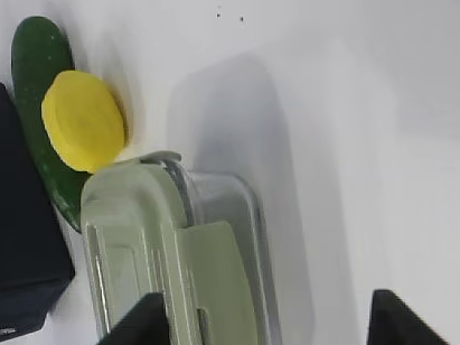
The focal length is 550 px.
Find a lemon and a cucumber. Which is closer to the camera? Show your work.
Lemon: pixel (83, 121), depth: about 33.8 cm
Cucumber: pixel (40, 48), depth: about 39.8 cm
Depths: 33.8 < 39.8
Closer: lemon
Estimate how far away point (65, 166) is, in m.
0.384
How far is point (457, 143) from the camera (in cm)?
17.5
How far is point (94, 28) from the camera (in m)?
0.374
